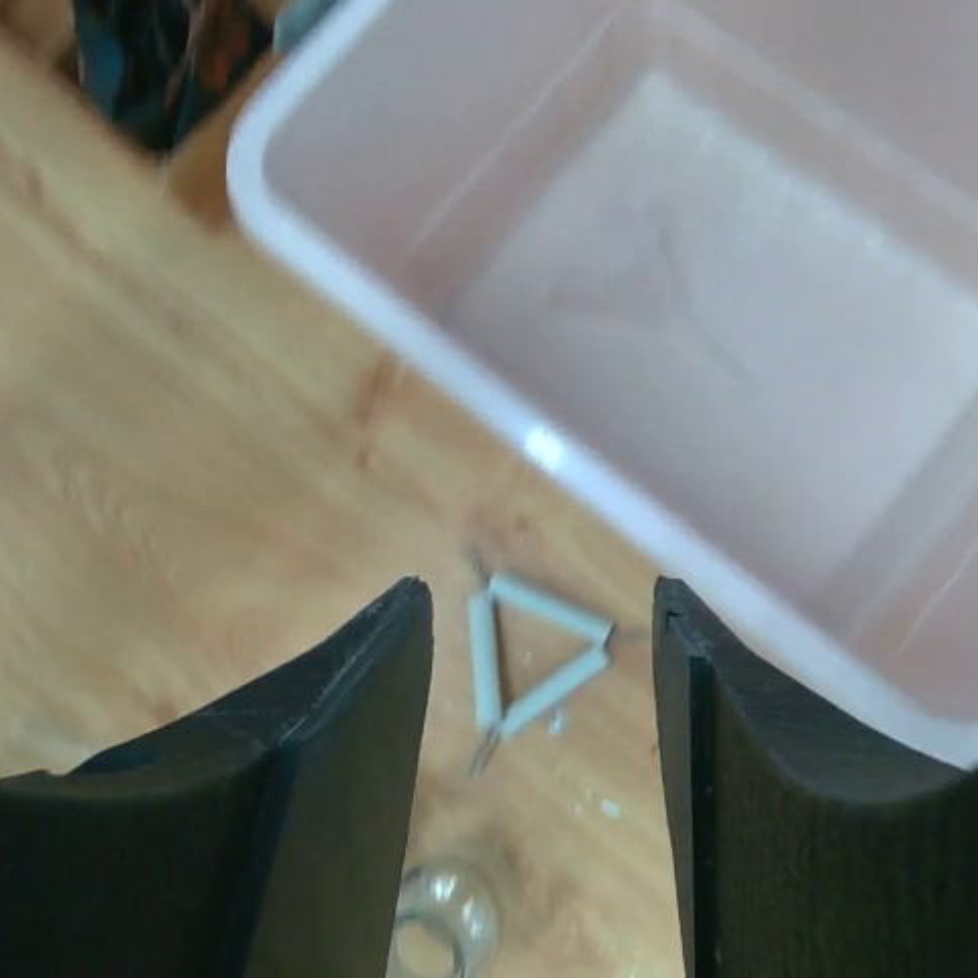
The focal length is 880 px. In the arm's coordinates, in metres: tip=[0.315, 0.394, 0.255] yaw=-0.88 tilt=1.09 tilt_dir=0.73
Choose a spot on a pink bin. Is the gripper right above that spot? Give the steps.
Pink bin: at (536, 437)
Spot straight below the gripper: (598, 649)
Gap right in the picture ≈ -0.011 m
Gap up in the picture ≈ 0.052 m
Picture right, in the arm's axes = (cos(yaw), sin(yaw)) = (cos(-0.88), sin(-0.88)) = (0.637, -0.771)
Picture up, in the arm's axes = (-sin(yaw), cos(yaw)) = (0.771, 0.637)
Move = gap right × picture right + gap up × picture up = -0.011 × (0.637, -0.771) + 0.052 × (0.771, 0.637) = (0.033, 0.042) m
Target = tip + move = (0.315, 0.394) + (0.033, 0.042) = (0.348, 0.436) m
Length of the move = √(0.033² + 0.042²) = 0.053 m
Lined up (within 0.02 m)? 0.053 ≥ 0.02, so no
